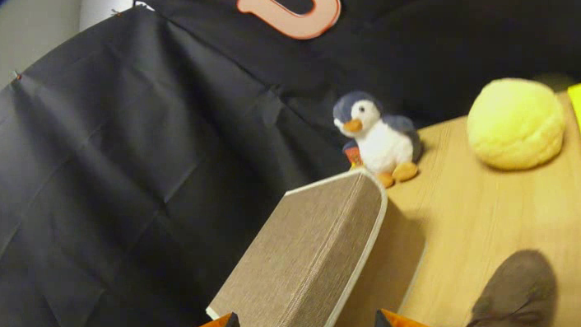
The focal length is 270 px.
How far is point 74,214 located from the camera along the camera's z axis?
0.636 metres

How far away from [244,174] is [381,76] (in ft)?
1.863

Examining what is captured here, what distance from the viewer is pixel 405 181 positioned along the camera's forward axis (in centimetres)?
50.5

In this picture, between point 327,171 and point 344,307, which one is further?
point 327,171

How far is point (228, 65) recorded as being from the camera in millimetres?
951

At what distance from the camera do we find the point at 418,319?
252 millimetres

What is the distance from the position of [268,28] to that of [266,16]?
2.12 inches

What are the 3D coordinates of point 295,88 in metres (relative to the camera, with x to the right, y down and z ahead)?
(0.013, -0.314, 0.947)

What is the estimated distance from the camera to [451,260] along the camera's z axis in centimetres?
28.8

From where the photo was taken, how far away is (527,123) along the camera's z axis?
23.9 cm

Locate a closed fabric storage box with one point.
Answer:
(302, 270)

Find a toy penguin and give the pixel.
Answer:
[378, 138]

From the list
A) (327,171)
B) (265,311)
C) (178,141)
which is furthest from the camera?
(327,171)

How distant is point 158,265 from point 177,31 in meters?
1.015

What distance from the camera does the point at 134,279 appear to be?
0.663 meters

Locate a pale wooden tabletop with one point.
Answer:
(512, 229)

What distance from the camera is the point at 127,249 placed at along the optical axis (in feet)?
2.263

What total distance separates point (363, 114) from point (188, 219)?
0.636 metres

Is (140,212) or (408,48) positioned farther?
(140,212)

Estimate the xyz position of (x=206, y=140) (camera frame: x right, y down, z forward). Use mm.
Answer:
(-288, -97, 895)

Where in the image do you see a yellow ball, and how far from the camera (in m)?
(516, 123), 0.251 m
